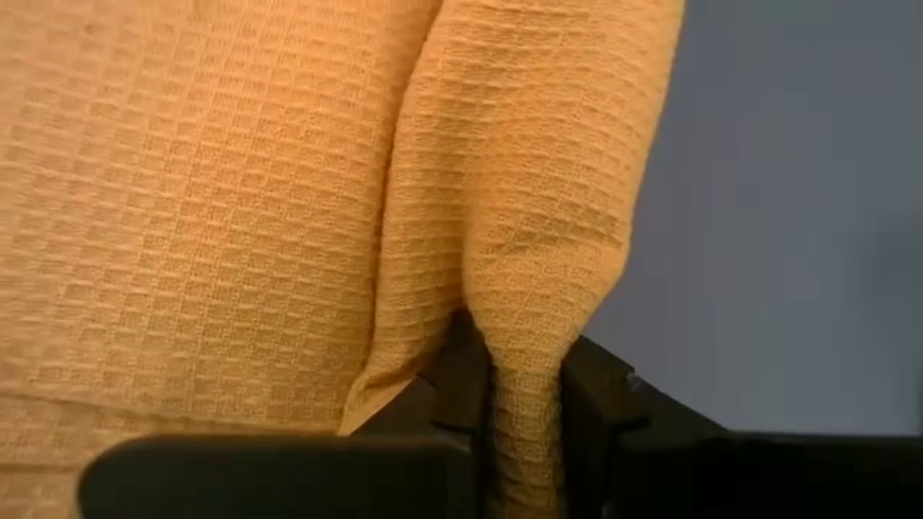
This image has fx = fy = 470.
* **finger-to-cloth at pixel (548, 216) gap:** 3.8 centimeters
